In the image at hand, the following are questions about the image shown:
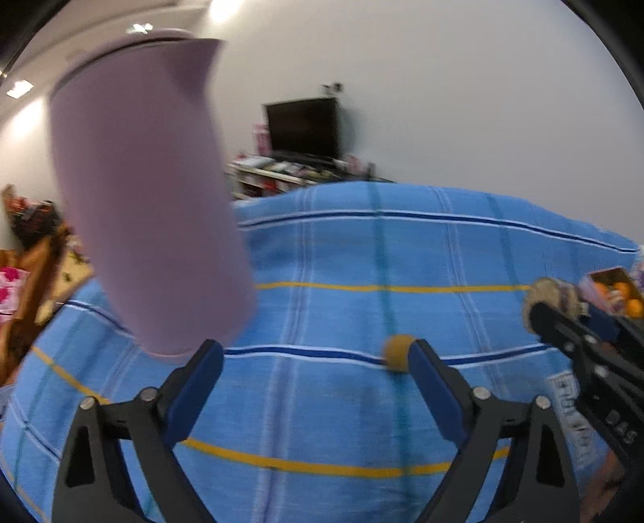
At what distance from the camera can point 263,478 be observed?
99mm

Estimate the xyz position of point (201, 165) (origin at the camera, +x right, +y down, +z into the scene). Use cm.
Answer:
(-6.5, -6.3, 12.0)

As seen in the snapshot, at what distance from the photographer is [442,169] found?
1.149 m

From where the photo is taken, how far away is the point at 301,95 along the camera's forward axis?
1540 millimetres

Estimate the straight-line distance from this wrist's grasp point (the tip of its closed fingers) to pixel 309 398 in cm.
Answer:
4.2

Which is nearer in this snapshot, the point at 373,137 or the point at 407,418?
the point at 407,418

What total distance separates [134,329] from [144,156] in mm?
124

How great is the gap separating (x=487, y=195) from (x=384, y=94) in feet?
4.353

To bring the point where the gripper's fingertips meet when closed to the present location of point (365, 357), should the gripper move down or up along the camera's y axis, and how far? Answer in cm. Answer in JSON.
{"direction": "down", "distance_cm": 2.2}

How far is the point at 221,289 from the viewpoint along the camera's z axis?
0.526ft

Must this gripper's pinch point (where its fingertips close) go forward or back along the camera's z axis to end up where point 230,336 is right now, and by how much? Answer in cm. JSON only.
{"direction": "forward", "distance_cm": 4.5}

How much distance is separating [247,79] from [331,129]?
1346 millimetres

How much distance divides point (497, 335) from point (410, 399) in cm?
10.2

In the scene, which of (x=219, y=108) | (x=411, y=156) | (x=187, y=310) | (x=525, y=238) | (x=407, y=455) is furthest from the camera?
(x=219, y=108)

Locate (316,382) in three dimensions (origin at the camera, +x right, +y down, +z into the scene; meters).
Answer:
(0.001, 0.069, 0.148)

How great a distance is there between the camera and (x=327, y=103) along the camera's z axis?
129.0 cm

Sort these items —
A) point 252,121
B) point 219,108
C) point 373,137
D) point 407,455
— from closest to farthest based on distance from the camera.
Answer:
point 407,455, point 373,137, point 252,121, point 219,108

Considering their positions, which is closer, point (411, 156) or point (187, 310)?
point (187, 310)

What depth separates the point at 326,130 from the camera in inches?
56.02

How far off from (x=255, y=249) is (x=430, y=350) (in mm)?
209

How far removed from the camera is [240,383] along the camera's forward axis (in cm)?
15.1

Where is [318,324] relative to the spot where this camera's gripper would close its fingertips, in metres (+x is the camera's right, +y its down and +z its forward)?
(0.003, 0.003, 0.057)

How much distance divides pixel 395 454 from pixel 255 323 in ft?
0.472

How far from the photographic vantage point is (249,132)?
224.4 cm

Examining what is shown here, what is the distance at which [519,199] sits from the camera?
0.233 meters

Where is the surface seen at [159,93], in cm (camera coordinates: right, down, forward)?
(-7.6, -8.9, 7.7)

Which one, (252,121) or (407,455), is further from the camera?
(252,121)
